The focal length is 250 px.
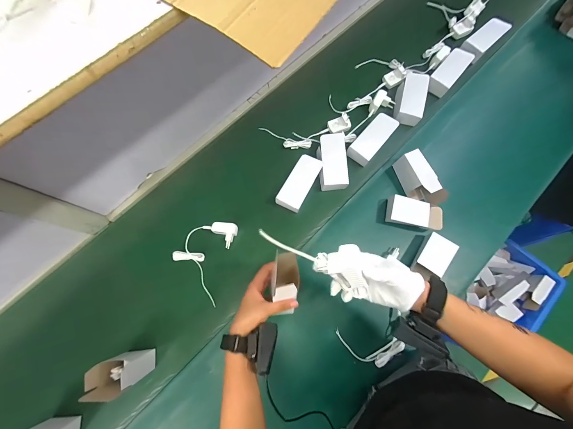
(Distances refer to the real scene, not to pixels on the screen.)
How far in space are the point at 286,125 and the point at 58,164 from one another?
554mm

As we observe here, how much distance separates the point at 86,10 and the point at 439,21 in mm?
1046

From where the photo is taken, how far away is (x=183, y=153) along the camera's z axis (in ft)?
2.31

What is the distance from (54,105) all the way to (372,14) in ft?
3.17

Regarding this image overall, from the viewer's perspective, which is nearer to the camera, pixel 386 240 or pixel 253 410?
pixel 253 410

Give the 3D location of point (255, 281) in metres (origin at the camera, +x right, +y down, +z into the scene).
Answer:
(-0.055, 0.120, 0.446)

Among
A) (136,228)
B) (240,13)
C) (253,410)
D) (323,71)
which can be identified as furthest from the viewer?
(323,71)

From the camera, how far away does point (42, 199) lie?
0.50 m

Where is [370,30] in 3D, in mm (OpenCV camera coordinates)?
(291, -633, 852)

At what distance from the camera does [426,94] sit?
2.294 feet

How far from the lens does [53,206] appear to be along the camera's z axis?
530 mm

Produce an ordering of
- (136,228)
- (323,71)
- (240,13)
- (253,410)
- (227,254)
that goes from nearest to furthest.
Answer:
(240,13), (253,410), (227,254), (136,228), (323,71)

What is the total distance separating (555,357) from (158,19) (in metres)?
0.58

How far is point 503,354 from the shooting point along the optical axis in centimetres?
32.2

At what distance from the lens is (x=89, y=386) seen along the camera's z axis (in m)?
0.46

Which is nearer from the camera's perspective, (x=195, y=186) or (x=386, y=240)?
(x=386, y=240)

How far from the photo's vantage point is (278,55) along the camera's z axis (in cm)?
23.6

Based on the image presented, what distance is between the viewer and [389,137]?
660 mm

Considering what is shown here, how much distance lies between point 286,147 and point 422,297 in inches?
19.33

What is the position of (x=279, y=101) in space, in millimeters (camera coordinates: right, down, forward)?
(-22, -359, 787)

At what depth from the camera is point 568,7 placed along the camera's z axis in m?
0.79

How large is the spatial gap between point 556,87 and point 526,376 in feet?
3.07

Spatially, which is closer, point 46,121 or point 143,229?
point 46,121
